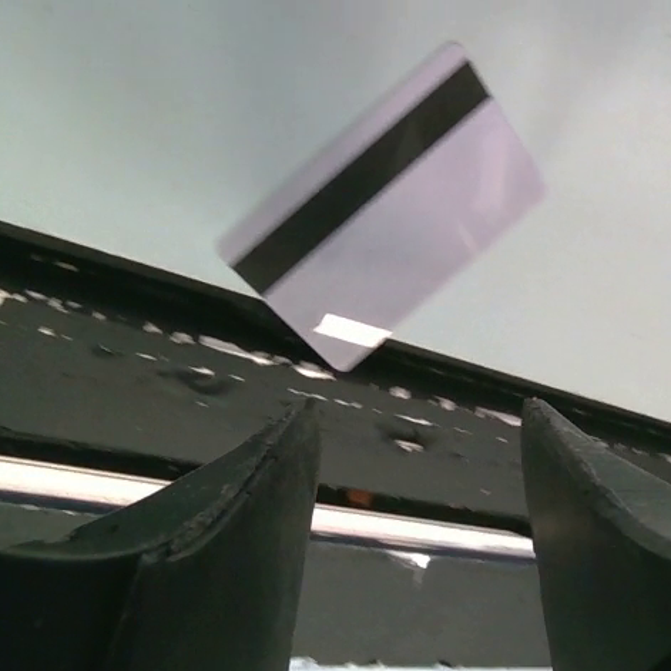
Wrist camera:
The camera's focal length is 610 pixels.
Which of the table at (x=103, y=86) and the card is at the front, depth-wise?
table
I'd like to know the width of the card. Measure in cm. Digits only.
5.4
What is the maximum extent of the card in cm? Digits only.
8.6
How far off is the rail from whoever took this picture in cm? Digits only.
16.2
